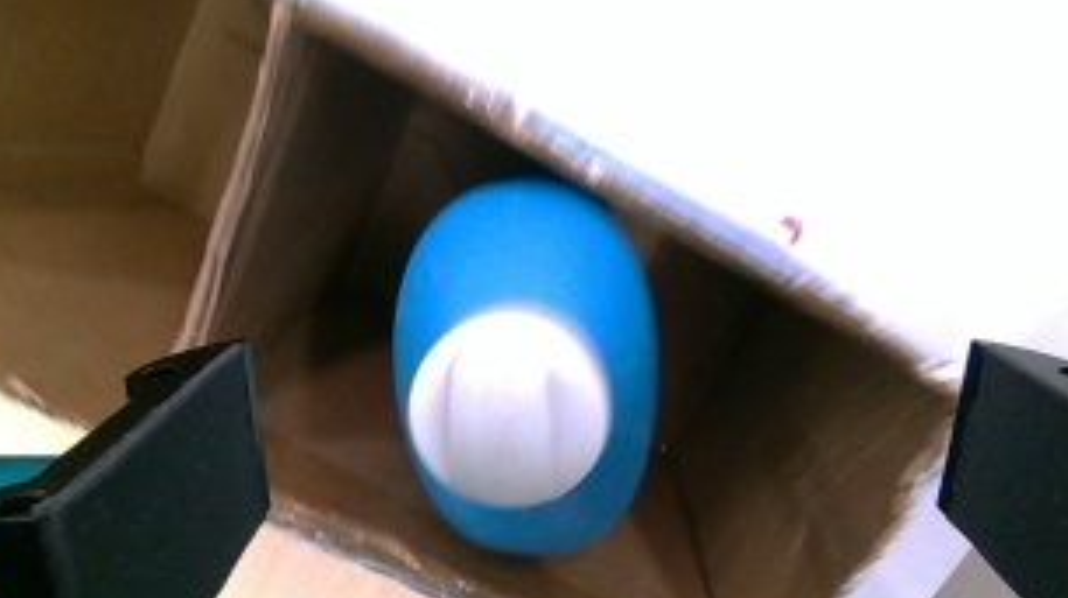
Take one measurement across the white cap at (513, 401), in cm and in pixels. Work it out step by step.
Physical size ≈ 3.3 cm
Opposite edges: (467, 494), (553, 322)
Size in the image = sqrt((553 - 467)^2 + (494 - 322)^2) = 192 px
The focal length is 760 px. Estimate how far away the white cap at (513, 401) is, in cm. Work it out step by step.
Distance from the camera = focal length * physical size / size in the image = 760 * 3.3 / 192 = 13.1 cm
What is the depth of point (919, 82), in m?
0.28
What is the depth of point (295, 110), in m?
0.15
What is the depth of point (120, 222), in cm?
25.2
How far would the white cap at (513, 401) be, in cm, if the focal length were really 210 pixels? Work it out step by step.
Distance from the camera = focal length * physical size / size in the image = 210 * 3.3 / 192 = 3.6 cm
